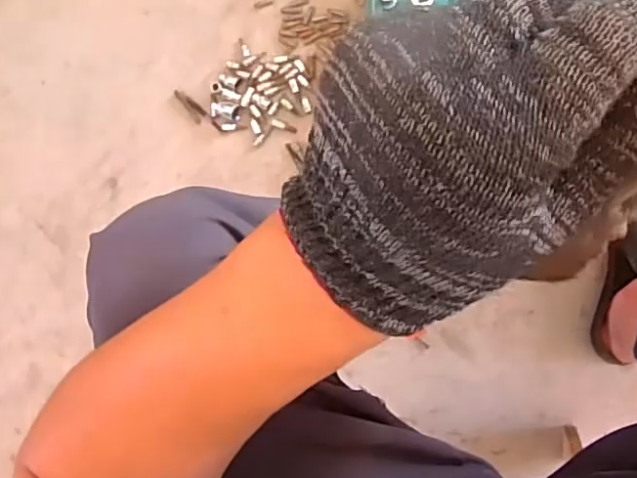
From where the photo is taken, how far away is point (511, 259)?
6.48 inches

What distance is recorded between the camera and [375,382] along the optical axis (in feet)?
2.668

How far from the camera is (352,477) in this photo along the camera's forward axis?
1.370 feet

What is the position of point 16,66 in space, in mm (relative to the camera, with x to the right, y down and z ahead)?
(-552, -280, 945)

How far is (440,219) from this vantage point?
0.153 m

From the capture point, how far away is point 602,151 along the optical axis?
16.1cm

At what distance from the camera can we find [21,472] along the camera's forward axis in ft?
0.939

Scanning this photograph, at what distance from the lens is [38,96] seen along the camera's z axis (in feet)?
3.063

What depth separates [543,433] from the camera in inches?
29.12

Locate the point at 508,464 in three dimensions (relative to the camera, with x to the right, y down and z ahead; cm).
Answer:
(25.2, 32.6, 77.5)

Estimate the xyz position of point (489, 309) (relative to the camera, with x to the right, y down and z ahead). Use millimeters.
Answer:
(221, 96, 766)

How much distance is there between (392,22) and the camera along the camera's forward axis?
0.173m
